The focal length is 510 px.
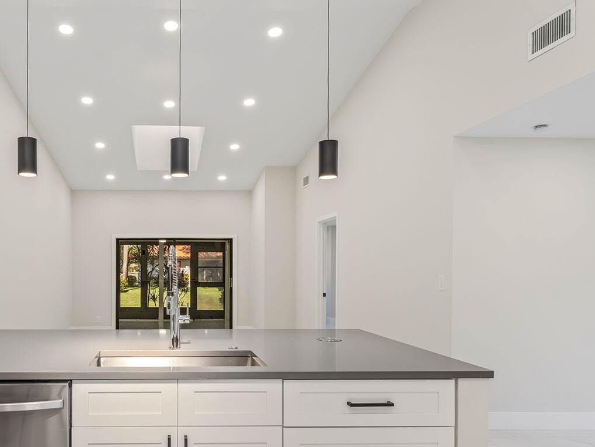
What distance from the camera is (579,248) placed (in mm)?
4755

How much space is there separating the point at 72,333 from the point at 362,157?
4.07 metres

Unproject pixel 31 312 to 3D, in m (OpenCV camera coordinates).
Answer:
(-3.19, 1.06, 5.60)

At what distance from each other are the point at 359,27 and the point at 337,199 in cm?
210

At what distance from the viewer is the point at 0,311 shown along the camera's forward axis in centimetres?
439

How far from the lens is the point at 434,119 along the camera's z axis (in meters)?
4.73

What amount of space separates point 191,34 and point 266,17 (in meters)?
0.70

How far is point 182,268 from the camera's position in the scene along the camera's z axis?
974 cm

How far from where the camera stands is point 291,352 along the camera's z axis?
2383 millimetres

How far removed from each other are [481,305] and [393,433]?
103 inches

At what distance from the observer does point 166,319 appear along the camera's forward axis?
9.72 metres

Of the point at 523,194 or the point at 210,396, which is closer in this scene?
the point at 210,396

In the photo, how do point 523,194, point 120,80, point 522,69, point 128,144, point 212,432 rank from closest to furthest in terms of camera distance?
point 212,432 < point 522,69 < point 523,194 < point 120,80 < point 128,144

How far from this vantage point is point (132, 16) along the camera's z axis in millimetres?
4537

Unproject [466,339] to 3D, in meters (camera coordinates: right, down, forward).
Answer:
(1.26, 0.94, 4.38)

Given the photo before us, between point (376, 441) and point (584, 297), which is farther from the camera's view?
point (584, 297)

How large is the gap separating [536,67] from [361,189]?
99.6 inches

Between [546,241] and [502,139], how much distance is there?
2.88 ft

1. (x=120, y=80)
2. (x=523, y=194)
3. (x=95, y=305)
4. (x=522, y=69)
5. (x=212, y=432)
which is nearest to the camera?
(x=212, y=432)

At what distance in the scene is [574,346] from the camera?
4674mm

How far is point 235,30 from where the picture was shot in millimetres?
4989

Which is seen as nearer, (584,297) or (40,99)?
(584,297)

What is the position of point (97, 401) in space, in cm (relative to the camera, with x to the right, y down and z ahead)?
(-75, 67, 176)
